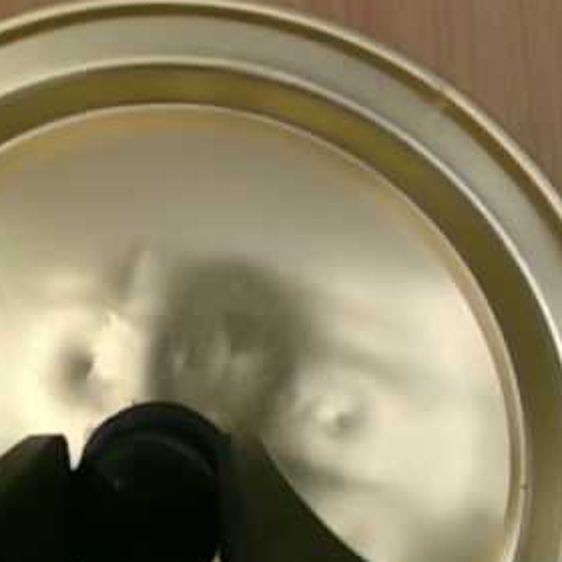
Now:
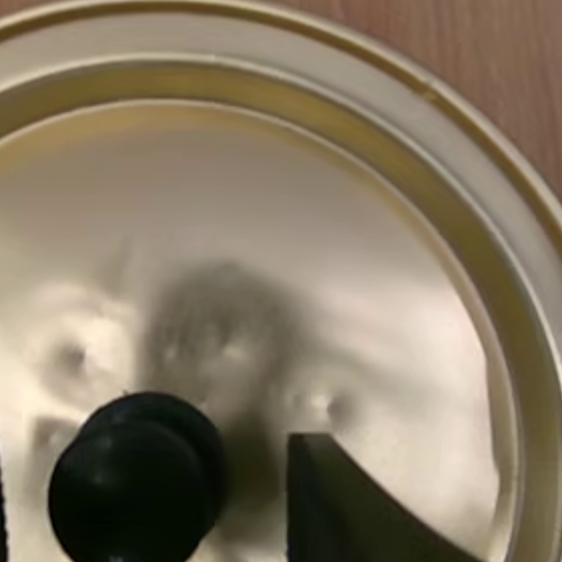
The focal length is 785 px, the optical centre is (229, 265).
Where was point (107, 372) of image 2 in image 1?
[114, 381]
